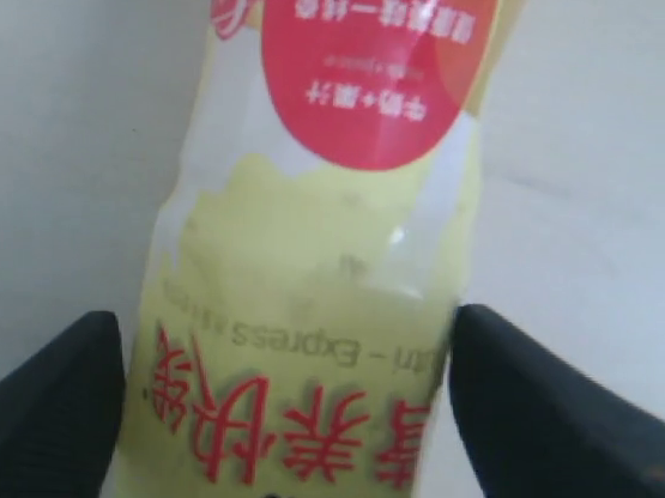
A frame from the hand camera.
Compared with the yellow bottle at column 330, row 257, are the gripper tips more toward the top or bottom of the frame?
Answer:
Bottom
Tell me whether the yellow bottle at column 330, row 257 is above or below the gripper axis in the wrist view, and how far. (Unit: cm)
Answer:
Up by 3.4 centimeters
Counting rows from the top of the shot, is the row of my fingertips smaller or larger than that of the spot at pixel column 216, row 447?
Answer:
Smaller
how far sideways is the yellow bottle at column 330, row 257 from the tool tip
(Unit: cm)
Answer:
Right by 0.6 centimeters
